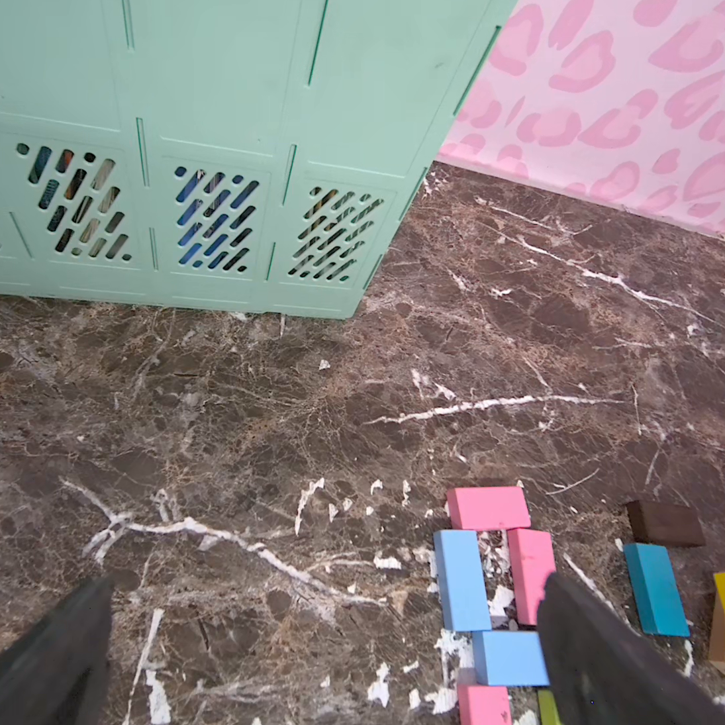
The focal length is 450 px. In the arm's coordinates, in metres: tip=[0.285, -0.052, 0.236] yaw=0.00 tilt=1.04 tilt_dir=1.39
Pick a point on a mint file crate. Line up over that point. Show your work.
Mint file crate: pixel (124, 127)
Going straight down, the gripper lands at: (225, 626)
Error right in the picture ≈ -0.091 m
Error up in the picture ≈ 0.205 m
Picture right, in the arm's axes = (cos(yaw), sin(yaw)) = (cos(0.00), sin(0.00)) = (1.000, 0.000)
Picture up, in the arm's axes = (-sin(yaw), cos(yaw)) = (0.000, 1.000)
Move = error right × picture right + error up × picture up = -0.091 × (1.000, 0.000) + 0.205 × (0.000, 1.000) = (-0.091, 0.205) m
Goal = tip + move = (0.285, -0.052) + (-0.091, 0.205) = (0.194, 0.153) m
Distance to move = √((-0.091)² + 0.205²) = 0.224 m
Lined up before moving (within 0.02 m)? 0.224 ≥ 0.02, so no
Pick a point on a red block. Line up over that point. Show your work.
Red block: pixel (481, 508)
Going straight down, the gripper lands at: (225, 626)
Error right in the picture ≈ 0.182 m
Error up in the picture ≈ 0.072 m
Picture right, in the arm's axes = (cos(yaw), sin(yaw)) = (cos(0.00), sin(0.00)) = (1.000, 0.000)
Picture up, in the arm's axes = (-sin(yaw), cos(yaw)) = (0.000, 1.000)
Move = error right × picture right + error up × picture up = 0.182 × (1.000, 0.000) + 0.072 × (0.000, 1.000) = (0.182, 0.072) m
Goal = tip + move = (0.285, -0.052) + (0.182, 0.072) = (0.467, 0.020) m
Distance to move = √(0.182² + 0.072²) = 0.196 m
Lined up before moving (within 0.02 m)? 0.196 ≥ 0.02, so no
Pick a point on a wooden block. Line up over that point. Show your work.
Wooden block: pixel (667, 524)
Going straight down, the gripper lands at: (225, 626)
Error right in the picture ≈ 0.363 m
Error up in the picture ≈ 0.070 m
Picture right, in the arm's axes = (cos(yaw), sin(yaw)) = (cos(0.00), sin(0.00)) = (1.000, 0.000)
Picture up, in the arm's axes = (-sin(yaw), cos(yaw)) = (0.000, 1.000)
Move = error right × picture right + error up × picture up = 0.363 × (1.000, 0.000) + 0.070 × (0.000, 1.000) = (0.363, 0.070) m
Goal = tip + move = (0.285, -0.052) + (0.363, 0.070) = (0.648, 0.018) m
Distance to move = √(0.363² + 0.070²) = 0.370 m
Lined up before moving (within 0.02 m)? 0.370 ≥ 0.02, so no
